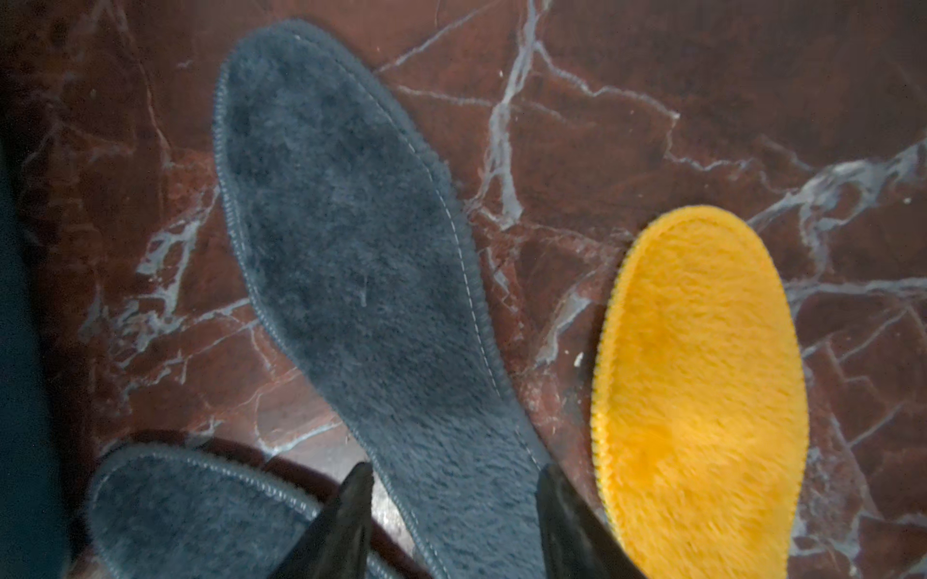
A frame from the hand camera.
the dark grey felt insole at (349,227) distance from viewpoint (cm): 11.8
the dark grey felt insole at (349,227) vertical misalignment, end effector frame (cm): 5.4 up
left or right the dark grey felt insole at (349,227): left
